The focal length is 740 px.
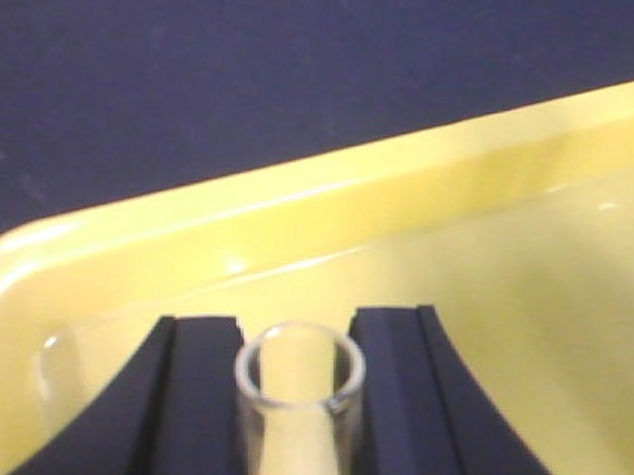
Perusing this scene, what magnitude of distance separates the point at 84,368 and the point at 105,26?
0.142 metres

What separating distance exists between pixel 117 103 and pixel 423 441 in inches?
8.73

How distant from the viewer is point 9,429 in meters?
0.198

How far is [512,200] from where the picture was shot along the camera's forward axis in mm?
284

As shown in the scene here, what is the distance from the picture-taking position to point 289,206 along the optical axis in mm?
235

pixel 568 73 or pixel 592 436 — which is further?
pixel 568 73

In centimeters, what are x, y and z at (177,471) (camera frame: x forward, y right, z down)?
(8.1, -1.5, 2.5)

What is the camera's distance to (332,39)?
12.24 inches

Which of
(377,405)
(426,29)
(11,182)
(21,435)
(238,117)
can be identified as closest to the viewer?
(377,405)

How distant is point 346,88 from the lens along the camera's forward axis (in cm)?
29.9

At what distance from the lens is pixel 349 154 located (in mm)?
247

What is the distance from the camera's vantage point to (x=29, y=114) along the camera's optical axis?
0.874 feet

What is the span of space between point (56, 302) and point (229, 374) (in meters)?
0.138

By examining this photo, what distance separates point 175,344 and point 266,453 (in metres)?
0.023

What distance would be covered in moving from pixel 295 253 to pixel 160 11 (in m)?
0.125

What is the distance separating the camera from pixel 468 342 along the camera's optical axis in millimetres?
258

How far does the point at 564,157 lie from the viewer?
11.03 inches

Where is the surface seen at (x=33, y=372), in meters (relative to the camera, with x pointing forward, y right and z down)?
(0.219, -0.083, 0.040)

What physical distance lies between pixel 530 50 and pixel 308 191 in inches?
5.98

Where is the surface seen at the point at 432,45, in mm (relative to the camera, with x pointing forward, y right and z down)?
(320, 51, -84)

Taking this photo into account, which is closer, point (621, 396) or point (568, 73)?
point (621, 396)

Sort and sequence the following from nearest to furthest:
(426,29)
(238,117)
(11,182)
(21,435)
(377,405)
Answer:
(377,405) → (21,435) → (11,182) → (238,117) → (426,29)
